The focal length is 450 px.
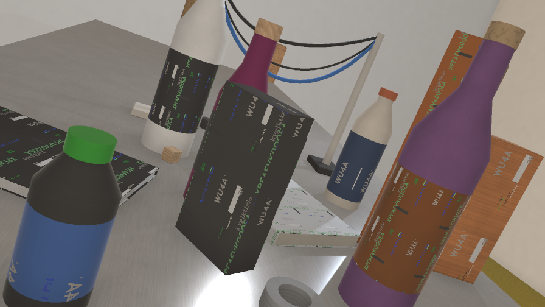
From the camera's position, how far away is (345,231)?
0.591 metres

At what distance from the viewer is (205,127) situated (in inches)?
35.00

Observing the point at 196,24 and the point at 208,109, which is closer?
the point at 196,24

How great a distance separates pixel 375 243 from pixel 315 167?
47.8cm

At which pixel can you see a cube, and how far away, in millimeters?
(171, 155), 637 millimeters

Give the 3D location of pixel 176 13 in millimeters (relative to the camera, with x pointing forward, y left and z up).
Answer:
(2691, 576, 843)

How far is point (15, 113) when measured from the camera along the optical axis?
22.39 inches

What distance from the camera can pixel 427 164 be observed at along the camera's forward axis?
406mm

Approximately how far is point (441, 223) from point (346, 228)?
20.2 cm

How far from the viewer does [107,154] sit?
0.920 feet

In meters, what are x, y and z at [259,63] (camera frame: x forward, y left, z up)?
(0.504, 0.015, 0.102)

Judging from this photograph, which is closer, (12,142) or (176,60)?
(12,142)

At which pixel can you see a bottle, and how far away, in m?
(430, 184), 0.405 m

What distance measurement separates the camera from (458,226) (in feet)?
1.997

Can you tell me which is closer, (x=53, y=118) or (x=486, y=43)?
(x=486, y=43)

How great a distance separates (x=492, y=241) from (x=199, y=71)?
47.3 centimetres

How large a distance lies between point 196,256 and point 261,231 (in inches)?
2.70

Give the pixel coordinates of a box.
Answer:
(242,176)

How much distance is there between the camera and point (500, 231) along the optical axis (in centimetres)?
61.5

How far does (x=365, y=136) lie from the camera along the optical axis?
0.717 m
